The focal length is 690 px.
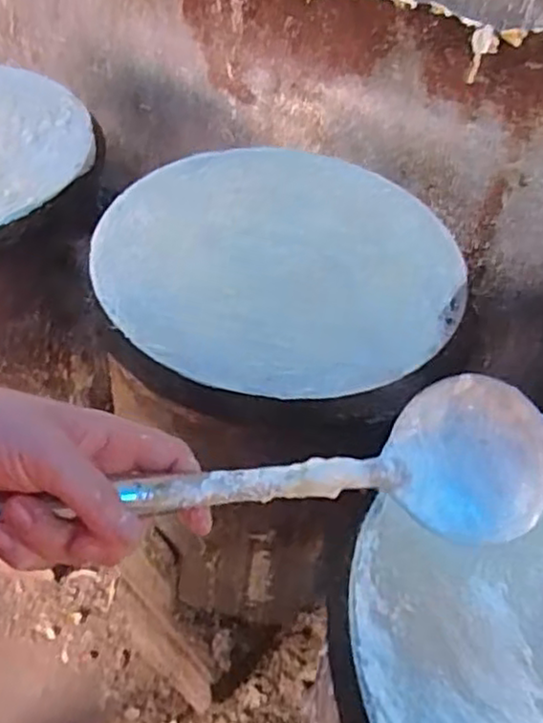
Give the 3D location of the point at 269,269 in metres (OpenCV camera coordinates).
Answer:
(-0.002, -0.091, 0.660)

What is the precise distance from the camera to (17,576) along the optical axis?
1.335 metres

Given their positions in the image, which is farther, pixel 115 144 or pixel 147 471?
pixel 115 144

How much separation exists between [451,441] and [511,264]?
660 millimetres

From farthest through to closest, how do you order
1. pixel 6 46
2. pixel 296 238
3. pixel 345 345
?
pixel 6 46 > pixel 296 238 > pixel 345 345

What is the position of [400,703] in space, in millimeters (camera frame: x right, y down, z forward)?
(79, 207, 448)

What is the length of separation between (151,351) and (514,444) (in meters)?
0.319

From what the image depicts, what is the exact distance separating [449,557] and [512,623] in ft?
0.184

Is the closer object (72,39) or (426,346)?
(426,346)

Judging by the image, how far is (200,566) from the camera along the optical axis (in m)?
0.840

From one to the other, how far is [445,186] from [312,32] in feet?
0.936

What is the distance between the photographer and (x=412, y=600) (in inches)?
19.21

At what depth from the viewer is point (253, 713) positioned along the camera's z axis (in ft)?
3.942

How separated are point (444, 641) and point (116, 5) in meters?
0.990

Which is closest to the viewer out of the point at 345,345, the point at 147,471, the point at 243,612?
the point at 147,471

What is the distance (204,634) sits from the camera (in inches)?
36.57

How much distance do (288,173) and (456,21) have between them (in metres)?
0.264

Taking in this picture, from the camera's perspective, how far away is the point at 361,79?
901mm

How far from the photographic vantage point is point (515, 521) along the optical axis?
0.393 meters

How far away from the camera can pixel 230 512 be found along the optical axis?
0.749m

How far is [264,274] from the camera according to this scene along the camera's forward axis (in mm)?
656

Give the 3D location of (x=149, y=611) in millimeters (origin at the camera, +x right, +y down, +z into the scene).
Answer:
(-176, 357, 1045)

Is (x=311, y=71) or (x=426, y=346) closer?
(x=426, y=346)
